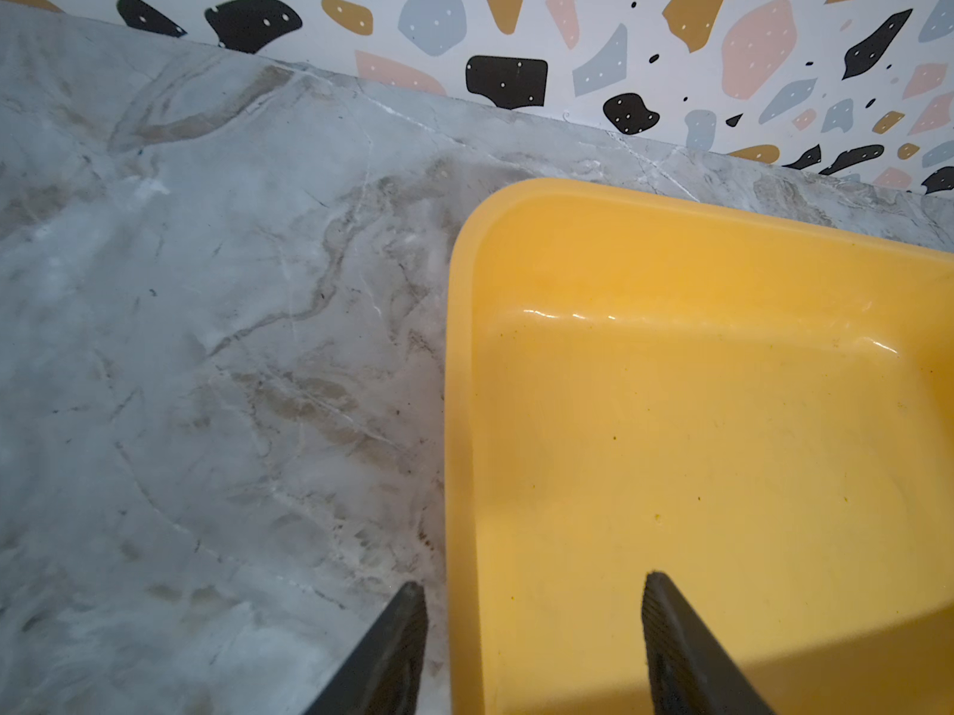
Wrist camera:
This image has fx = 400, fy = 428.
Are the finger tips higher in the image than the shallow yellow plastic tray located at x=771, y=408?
no
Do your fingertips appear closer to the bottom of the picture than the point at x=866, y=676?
no
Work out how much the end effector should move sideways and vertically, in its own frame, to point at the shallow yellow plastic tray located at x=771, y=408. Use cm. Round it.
right 13 / down 3
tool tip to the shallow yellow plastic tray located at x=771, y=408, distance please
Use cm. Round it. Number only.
19
